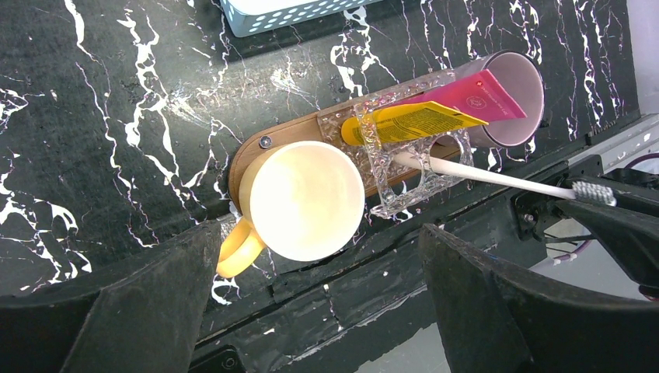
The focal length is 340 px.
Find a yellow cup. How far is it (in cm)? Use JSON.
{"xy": [323, 183], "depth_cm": 24.6}
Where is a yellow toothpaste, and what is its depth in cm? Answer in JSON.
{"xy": [415, 120], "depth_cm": 22.7}
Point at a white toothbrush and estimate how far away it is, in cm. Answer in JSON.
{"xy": [584, 190], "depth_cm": 20.9}
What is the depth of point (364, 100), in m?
0.26
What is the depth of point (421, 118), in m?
0.22
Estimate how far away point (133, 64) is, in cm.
29.1
